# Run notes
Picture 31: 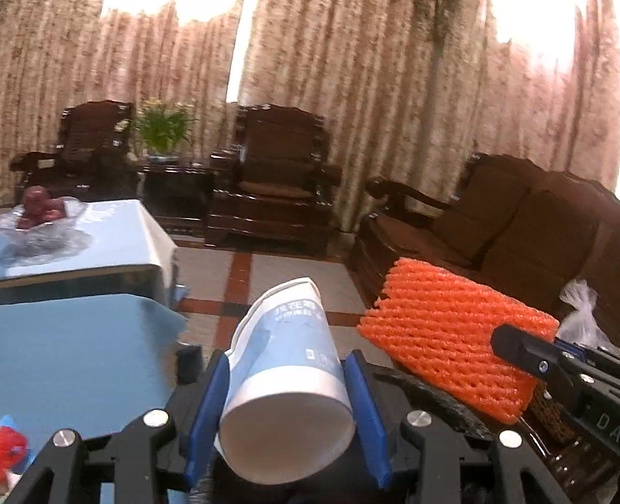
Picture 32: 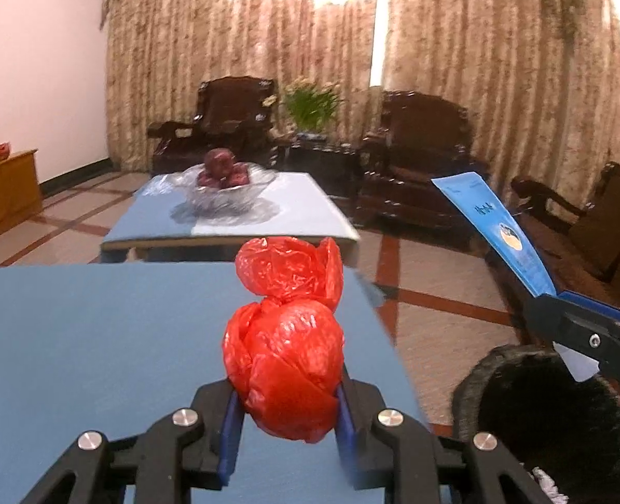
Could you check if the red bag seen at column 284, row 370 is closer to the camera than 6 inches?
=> yes
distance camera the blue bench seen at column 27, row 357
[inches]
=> about 10.7 inches
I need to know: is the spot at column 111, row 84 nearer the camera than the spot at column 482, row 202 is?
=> no
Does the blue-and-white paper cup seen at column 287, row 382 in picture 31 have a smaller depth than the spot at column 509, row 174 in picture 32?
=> yes
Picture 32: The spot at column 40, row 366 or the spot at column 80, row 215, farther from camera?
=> the spot at column 80, row 215
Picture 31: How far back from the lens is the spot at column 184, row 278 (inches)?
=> about 60.4 inches
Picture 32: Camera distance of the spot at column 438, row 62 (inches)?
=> about 83.9 inches
